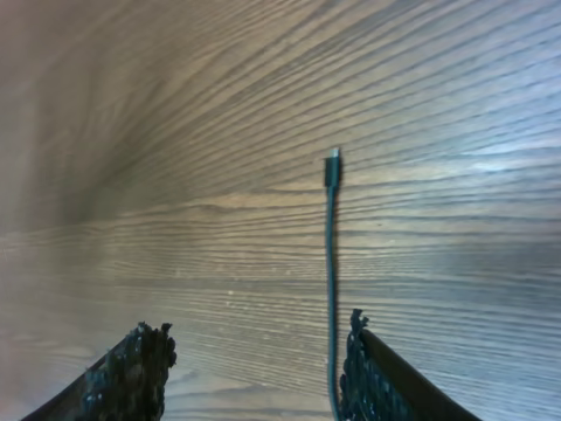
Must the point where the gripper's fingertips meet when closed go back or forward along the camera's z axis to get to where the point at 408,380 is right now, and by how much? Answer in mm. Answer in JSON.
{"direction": "back", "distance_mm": 27}

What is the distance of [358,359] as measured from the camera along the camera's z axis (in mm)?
88

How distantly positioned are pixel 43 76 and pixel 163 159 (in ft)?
0.896

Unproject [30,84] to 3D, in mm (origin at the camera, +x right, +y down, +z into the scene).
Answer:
(-353, -178, 513)

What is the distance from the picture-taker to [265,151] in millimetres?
299

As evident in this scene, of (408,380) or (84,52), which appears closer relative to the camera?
(408,380)

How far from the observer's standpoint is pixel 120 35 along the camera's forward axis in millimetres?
391

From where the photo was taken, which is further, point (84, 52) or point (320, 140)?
point (84, 52)

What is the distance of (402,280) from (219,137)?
0.186 metres

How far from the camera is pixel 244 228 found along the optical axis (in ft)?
1.040

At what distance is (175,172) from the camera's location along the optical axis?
1.177ft

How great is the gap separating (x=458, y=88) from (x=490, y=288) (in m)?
0.116

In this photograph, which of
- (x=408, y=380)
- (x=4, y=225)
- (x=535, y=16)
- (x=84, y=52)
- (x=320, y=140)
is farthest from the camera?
(x=4, y=225)

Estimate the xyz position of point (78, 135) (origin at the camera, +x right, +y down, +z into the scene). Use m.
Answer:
(-0.248, -0.093, 0.452)

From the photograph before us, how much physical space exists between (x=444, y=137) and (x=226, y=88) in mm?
178

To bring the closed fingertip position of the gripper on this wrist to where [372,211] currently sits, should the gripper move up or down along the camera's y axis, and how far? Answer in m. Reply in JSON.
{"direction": "up", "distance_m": 0.034}

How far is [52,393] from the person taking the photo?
0.555m

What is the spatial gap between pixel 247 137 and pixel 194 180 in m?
0.072

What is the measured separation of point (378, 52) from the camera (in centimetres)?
24.5

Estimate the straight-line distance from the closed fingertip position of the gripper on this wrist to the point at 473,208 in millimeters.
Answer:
176

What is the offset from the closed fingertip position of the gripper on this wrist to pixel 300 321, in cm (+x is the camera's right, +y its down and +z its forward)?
(2.1, 5.1, 19.9)

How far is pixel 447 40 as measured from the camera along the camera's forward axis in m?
0.223

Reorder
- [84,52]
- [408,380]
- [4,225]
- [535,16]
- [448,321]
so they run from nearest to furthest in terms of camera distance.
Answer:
1. [408,380]
2. [535,16]
3. [448,321]
4. [84,52]
5. [4,225]

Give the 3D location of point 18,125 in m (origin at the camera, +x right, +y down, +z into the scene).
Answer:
(-0.397, -0.128, 0.548)

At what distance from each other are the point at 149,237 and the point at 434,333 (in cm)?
28.1

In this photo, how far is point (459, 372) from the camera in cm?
23.4

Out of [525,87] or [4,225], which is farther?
[4,225]
